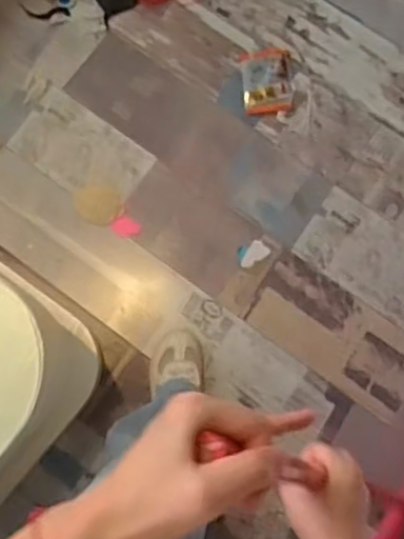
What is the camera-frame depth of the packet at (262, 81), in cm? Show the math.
Edges: (267, 47), (267, 115)
Real size parallel to the image plane ≈ 14.5 cm
Apparent size = 115 - 47 = 68 px
Focal length ≈ 650 px
Distance = focal length · real size / apparent size = 650 · 14.5 / 68 = 138.6 cm
